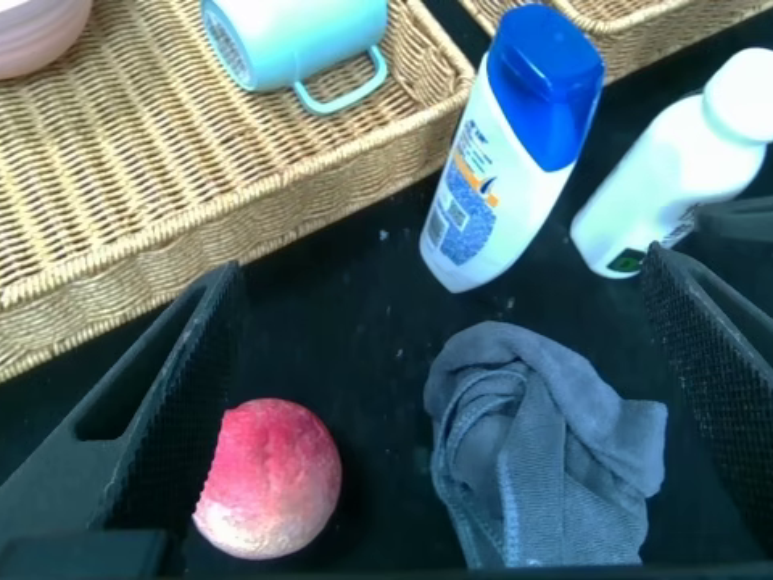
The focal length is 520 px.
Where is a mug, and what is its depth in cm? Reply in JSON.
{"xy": [279, 39], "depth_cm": 30.5}
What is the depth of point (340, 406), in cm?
28.4
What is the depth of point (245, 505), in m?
0.200
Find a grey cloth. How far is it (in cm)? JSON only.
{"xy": [548, 464], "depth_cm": 22.2}
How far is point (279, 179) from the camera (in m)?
0.260
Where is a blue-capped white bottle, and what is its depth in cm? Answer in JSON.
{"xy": [527, 120], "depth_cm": 19.7}
